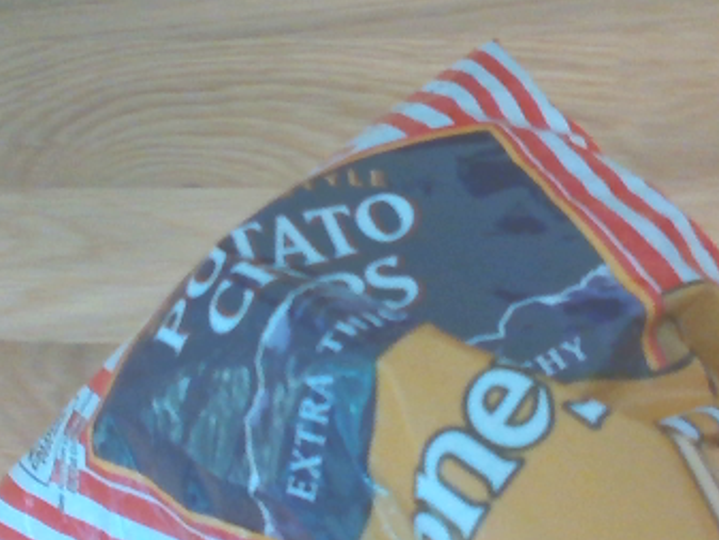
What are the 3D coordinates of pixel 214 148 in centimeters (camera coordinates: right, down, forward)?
(-4.6, -3.9, 41.0)

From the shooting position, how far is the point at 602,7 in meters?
0.41

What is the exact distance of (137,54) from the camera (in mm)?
420

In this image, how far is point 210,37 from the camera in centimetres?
41.9

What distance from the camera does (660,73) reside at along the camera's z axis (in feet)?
1.33

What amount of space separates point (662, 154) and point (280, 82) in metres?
0.12

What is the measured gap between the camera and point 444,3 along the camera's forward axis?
0.42 meters

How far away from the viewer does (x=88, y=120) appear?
416 mm

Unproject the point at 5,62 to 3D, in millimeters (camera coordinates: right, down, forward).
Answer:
(-116, -68, 422)

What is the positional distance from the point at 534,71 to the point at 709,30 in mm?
54

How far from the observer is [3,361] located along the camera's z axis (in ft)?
1.31

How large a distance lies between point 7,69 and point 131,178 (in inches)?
2.26

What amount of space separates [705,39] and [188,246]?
17.1 centimetres

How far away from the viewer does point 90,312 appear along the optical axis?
1.313 ft

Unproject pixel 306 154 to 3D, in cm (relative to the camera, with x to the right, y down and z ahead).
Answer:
(-1.7, -3.6, 40.8)

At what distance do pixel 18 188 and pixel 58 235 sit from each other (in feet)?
0.07

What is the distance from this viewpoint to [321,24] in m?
0.42
